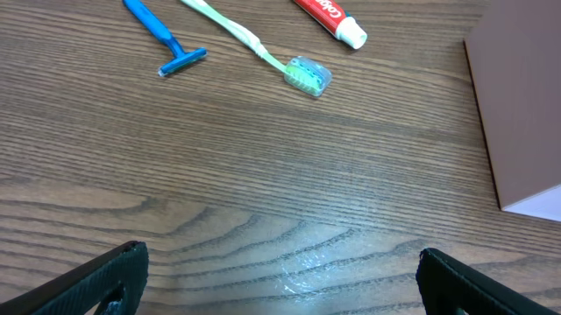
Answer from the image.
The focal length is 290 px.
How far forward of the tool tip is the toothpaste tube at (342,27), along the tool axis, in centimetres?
21
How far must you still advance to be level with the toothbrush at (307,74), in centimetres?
16
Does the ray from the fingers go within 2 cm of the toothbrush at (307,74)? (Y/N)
N
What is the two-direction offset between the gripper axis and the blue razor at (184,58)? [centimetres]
8 to the left, 4 up
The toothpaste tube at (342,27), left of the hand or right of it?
right
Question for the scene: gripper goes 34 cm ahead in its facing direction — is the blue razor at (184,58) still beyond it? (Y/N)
N
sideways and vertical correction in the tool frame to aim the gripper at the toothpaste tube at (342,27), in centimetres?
6 to the right, 7 up
